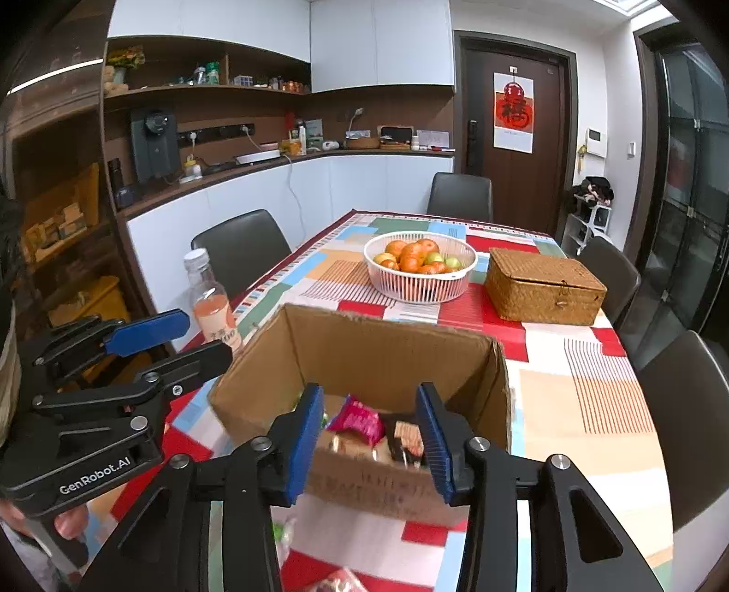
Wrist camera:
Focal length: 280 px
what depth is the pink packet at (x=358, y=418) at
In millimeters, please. That's 306mm.
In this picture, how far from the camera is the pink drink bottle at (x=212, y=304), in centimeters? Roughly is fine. Maybe 39cm.
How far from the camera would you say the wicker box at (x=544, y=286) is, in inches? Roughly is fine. Roughly 18in.
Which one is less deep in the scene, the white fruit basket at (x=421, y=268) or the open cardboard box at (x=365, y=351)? The open cardboard box, by the look of it.
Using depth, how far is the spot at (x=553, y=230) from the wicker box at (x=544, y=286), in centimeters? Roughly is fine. Just about 199cm.
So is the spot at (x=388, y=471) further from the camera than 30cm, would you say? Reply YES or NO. NO.
